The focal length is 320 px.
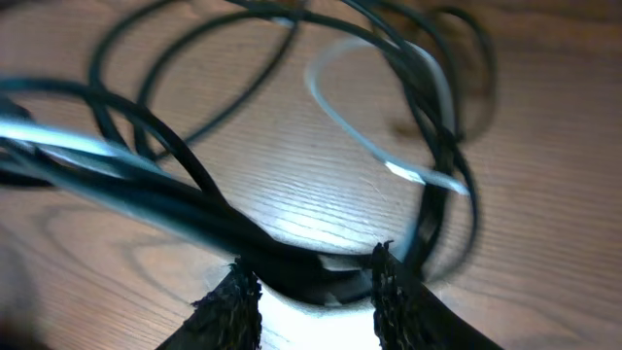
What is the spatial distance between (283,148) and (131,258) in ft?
0.637

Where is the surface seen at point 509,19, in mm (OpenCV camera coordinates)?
(126, -96, 195)

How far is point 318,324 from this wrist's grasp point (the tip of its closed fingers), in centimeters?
19.0

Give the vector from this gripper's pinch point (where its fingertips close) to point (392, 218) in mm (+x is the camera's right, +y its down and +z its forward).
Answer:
(62, -2, 138)

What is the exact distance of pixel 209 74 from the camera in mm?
255

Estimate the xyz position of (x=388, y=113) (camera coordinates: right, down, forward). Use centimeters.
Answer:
(5.7, -4.2, 22.2)

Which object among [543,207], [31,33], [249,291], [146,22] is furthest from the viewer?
[31,33]

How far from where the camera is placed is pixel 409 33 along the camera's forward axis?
21.1 centimetres

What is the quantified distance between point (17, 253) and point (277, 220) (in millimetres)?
321

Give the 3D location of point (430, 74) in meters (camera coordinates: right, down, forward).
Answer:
(0.082, -0.067, 0.211)

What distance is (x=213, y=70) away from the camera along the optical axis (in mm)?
254

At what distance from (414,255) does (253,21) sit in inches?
8.38

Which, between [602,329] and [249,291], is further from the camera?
[602,329]

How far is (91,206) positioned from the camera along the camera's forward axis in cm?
31.1

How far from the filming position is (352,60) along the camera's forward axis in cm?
22.4

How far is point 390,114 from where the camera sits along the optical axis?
0.729 feet

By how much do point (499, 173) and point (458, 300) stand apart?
0.316ft

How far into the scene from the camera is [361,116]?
0.228 m

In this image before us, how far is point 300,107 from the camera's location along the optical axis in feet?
0.784

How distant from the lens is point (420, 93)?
0.705 ft

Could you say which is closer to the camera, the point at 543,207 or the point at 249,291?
the point at 249,291

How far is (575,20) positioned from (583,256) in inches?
5.77

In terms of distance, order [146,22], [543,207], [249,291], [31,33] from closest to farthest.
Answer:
1. [249,291]
2. [543,207]
3. [146,22]
4. [31,33]

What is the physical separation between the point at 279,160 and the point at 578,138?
0.199m

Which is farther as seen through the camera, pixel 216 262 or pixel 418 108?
pixel 216 262

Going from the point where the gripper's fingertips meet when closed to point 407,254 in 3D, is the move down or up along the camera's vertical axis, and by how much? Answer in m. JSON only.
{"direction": "down", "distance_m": 0.025}

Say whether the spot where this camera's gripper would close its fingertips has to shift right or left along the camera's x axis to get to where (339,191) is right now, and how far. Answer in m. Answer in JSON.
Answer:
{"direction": "right", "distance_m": 0.024}
